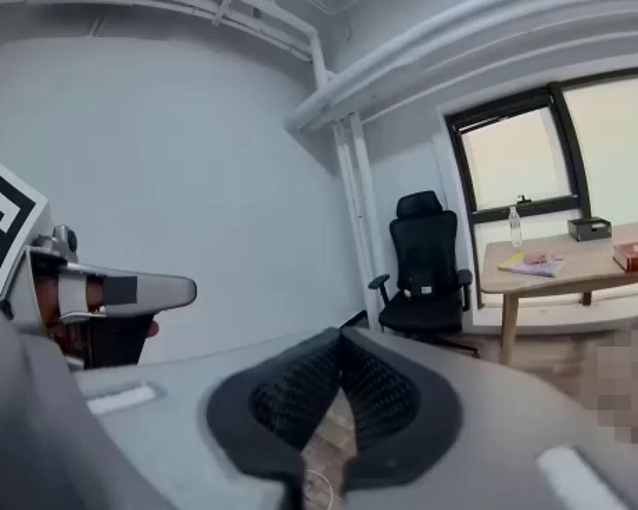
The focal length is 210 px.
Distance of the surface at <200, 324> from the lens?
roughly 122.1 centimeters
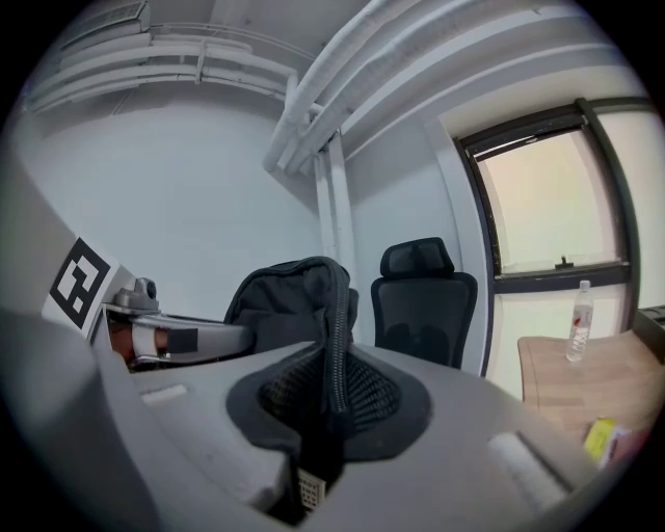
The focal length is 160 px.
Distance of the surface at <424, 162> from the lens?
roughly 66.1 centimeters
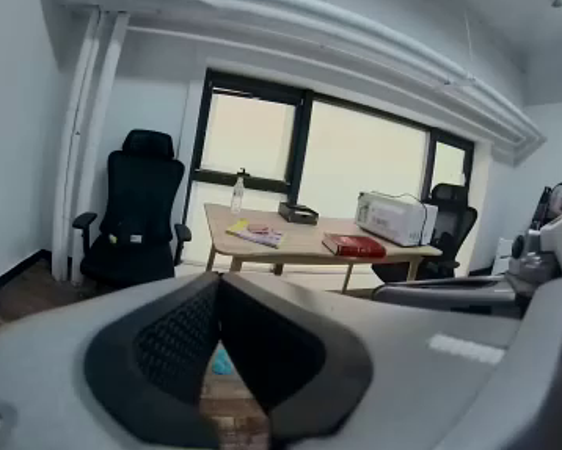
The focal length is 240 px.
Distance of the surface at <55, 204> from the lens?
roughly 113.1 centimeters
